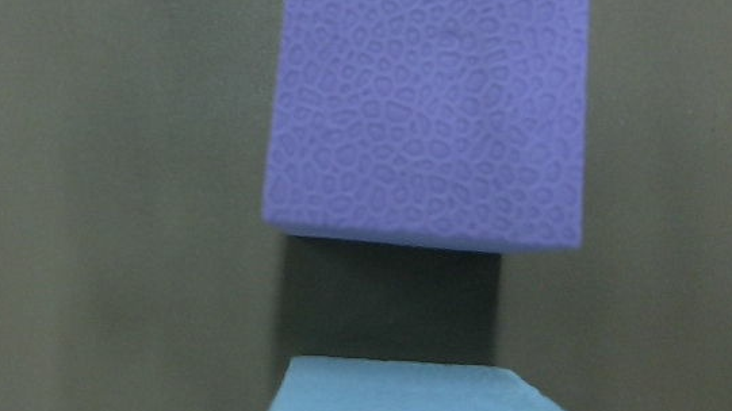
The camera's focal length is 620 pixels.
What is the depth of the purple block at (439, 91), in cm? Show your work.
True size: about 6.0 cm
Edges: (277, 77), (586, 104)
Apparent size = sqrt((586 - 277)^2 + (104 - 77)^2) = 310 px
Distance = focal length * true size / apparent size = 620 * 6.0 / 310 = 12.0 cm
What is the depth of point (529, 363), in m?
0.172
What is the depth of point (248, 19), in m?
0.186
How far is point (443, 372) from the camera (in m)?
0.156
